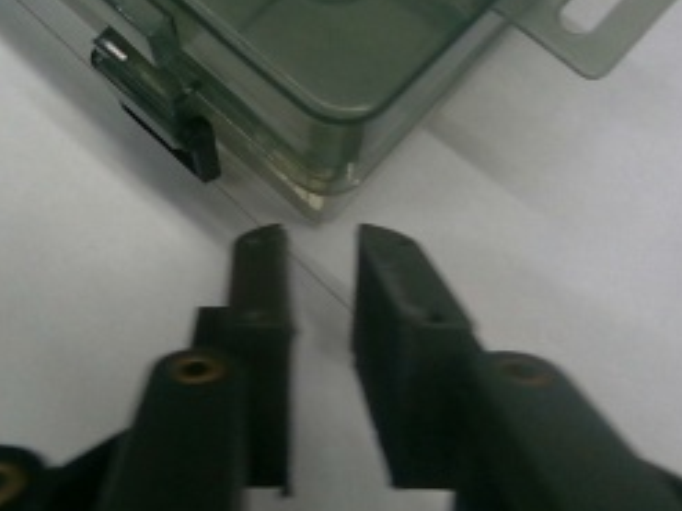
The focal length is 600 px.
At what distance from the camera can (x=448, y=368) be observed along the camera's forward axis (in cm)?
7.6

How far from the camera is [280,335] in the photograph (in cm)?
7.3

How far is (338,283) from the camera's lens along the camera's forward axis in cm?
12.9

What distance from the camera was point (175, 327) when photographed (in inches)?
4.93

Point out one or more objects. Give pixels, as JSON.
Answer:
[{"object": "box", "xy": [305, 12]}]

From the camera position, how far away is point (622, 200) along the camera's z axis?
13.8 centimetres

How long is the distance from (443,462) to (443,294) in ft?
0.070

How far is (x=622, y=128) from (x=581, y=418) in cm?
9.6

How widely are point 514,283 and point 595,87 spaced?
0.164 feet

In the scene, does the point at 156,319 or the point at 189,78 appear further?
the point at 156,319

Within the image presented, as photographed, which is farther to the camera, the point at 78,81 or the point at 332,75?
the point at 78,81

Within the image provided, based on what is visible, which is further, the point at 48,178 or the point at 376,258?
the point at 48,178

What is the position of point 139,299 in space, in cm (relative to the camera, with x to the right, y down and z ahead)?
(-4.4, 1.0, 12.6)

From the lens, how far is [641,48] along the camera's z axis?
0.146 metres

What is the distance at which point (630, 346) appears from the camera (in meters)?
0.131

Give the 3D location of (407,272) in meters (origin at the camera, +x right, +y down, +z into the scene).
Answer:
(0.009, 0.002, 0.088)

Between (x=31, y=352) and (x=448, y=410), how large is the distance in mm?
92

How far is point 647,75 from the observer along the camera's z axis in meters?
0.145
